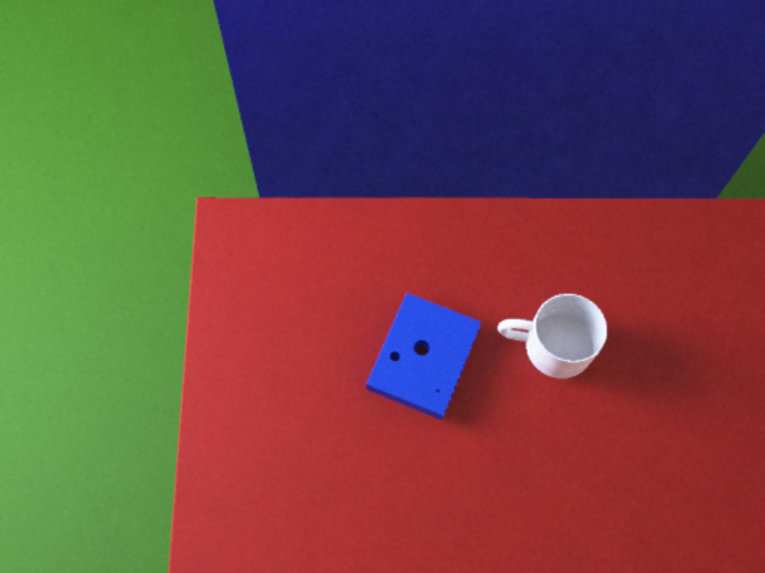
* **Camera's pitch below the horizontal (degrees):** 68
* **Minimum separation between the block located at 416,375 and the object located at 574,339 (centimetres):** 2.1
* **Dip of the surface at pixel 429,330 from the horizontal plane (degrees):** 0
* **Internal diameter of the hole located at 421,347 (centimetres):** 1.8
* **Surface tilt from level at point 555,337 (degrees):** 0
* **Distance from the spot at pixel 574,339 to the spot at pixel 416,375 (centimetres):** 18.3
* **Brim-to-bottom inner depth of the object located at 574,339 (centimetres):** 5.7
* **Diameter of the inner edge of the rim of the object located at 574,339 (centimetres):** 7.3
